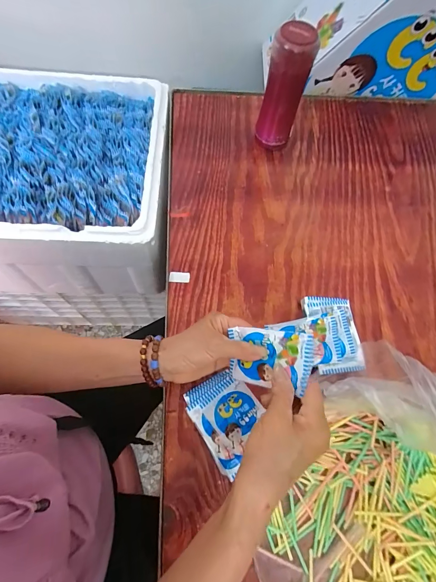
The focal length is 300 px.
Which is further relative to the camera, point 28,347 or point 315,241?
point 315,241

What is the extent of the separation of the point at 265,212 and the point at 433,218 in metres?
0.316

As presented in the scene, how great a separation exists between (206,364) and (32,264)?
15.85 inches

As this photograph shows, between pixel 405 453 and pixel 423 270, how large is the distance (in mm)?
298

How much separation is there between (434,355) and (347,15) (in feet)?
2.164

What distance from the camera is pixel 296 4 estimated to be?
670mm

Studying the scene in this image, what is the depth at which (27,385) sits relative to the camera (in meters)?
0.340

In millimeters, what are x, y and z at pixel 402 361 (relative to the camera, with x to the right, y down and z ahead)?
(218, 83, 351)

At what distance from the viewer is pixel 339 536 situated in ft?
1.178

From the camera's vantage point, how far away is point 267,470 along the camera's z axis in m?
0.256

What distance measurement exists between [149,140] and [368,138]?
1.477ft

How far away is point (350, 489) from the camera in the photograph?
0.377 meters

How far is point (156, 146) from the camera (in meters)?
0.560

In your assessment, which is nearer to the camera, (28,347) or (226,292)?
(28,347)

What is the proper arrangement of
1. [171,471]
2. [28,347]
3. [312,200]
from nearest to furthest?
[28,347]
[171,471]
[312,200]

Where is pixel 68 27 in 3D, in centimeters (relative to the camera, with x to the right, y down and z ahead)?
(-34.5, -60.8, 68.5)

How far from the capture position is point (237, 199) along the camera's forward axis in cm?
54.2

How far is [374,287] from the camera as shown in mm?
493

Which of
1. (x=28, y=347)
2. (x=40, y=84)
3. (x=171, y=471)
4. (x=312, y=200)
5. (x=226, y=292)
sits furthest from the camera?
(x=40, y=84)

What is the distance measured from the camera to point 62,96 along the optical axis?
0.623m

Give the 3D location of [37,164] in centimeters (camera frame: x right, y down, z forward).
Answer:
(-33.9, -23.7, 55.8)

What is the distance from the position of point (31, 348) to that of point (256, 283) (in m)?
0.320

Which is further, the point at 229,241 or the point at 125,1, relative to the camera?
the point at 125,1
